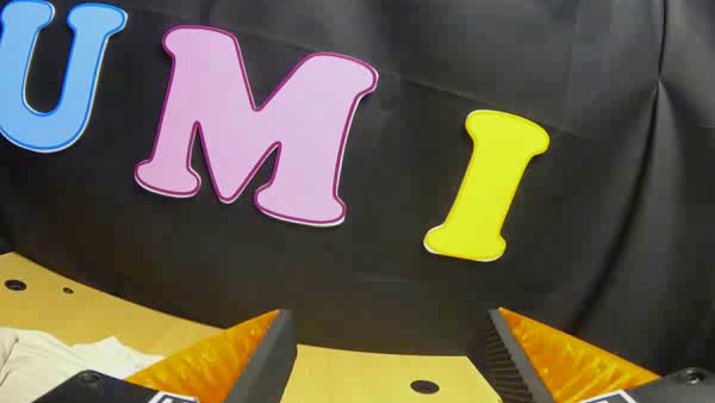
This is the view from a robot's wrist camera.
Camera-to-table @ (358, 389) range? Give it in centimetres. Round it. about 63 cm
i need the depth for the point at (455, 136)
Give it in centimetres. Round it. about 67 cm
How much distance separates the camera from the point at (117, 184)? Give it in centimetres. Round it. about 61 cm
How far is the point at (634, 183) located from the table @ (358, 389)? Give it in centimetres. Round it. about 77 cm
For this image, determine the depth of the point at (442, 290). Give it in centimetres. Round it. about 75 cm
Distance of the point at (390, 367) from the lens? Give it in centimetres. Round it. about 73 cm
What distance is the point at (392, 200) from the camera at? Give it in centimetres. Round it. about 68 cm
